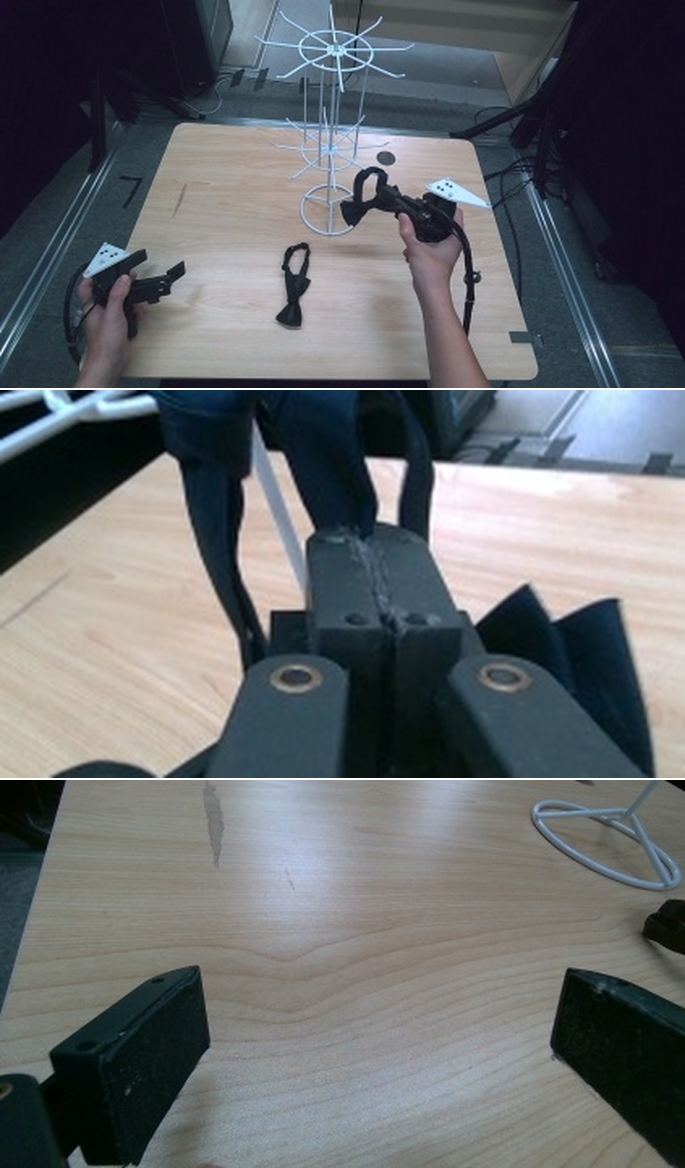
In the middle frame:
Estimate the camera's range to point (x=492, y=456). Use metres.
Around 1.736 m.
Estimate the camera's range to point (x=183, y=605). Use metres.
Around 0.436 m.
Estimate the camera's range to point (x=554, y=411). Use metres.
Around 1.832 m.
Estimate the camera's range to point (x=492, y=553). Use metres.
Around 0.396 m.
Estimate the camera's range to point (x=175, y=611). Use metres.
Around 0.434 m.
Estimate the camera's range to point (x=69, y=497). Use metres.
Around 1.164 m.
